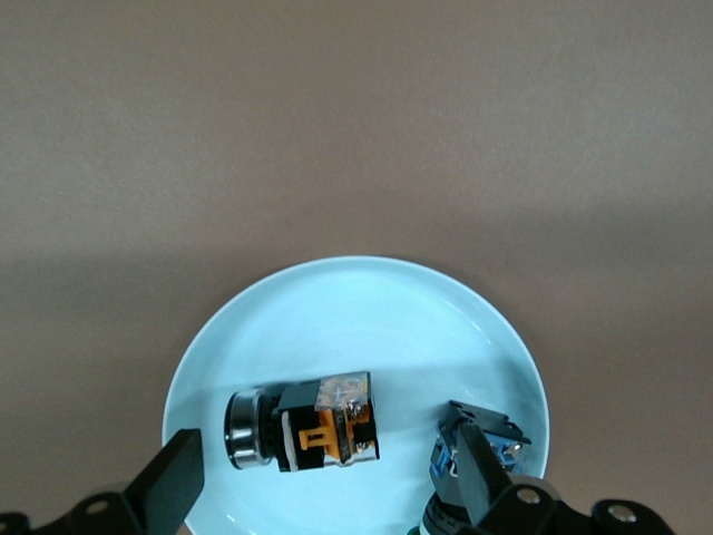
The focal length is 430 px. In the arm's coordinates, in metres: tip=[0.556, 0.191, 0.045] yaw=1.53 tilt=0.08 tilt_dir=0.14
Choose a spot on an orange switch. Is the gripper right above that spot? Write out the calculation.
Orange switch: pixel (318, 424)
Where the gripper would land: (335, 407)
Error right in the picture: about -0.008 m
Error up in the picture: about -0.006 m
Picture right, in the arm's axes = (cos(yaw), sin(yaw)) = (cos(1.53), sin(1.53)) = (0.041, 0.999)
Picture up, in the arm's axes = (-sin(yaw), cos(yaw)) = (-0.999, 0.041)
Move = error right * picture right + error up * picture up = -0.008 * (0.041, 0.999) + (-0.006) * (-0.999, 0.041) = (0.006, -0.008) m
New position = tip + move = (0.556, 0.191) + (0.006, -0.008) = (0.562, 0.183) m
Length of the move = sqrt(0.006^2 + (-0.008)^2) = 0.010 m
Lined up (within 0.02 m)? 0.010 < 0.02, so yes
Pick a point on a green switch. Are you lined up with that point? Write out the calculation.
Green switch: pixel (446, 484)
Where the gripper would land: (335, 407)
Error right in the picture: about 0.051 m
Error up in the picture: about -0.042 m
Picture right, in the arm's axes = (cos(yaw), sin(yaw)) = (cos(1.53), sin(1.53)) = (0.041, 0.999)
Picture up, in the arm's axes = (-sin(yaw), cos(yaw)) = (-0.999, 0.041)
Move = error right * picture right + error up * picture up = 0.051 * (0.041, 0.999) + (-0.042) * (-0.999, 0.041) = (0.044, 0.049) m
New position = tip + move = (0.556, 0.191) + (0.044, 0.049) = (0.600, 0.240) m
Length of the move = sqrt(0.044^2 + 0.049^2) = 0.066 m
Lined up (within 0.02 m)? 0.066 >= 0.02, so no
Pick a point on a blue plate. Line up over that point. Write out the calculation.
Blue plate: pixel (335, 302)
Where the gripper would land: (335, 407)
Error right in the picture: about 0.000 m
Error up in the picture: about 0.039 m
Picture right, in the arm's axes = (cos(yaw), sin(yaw)) = (cos(1.53), sin(1.53)) = (0.041, 0.999)
Picture up, in the arm's axes = (-sin(yaw), cos(yaw)) = (-0.999, 0.041)
Move = error right * picture right + error up * picture up = 0.000 * (0.041, 0.999) + 0.039 * (-0.999, 0.041) = (-0.039, 0.002) m
New position = tip + move = (0.556, 0.191) + (-0.039, 0.002) = (0.517, 0.193) m
Length of the move = sqrt((-0.039)^2 + 0.002^2) = 0.039 m
Lined up before moving (within 0.02 m)? 0.039 >= 0.02, so no
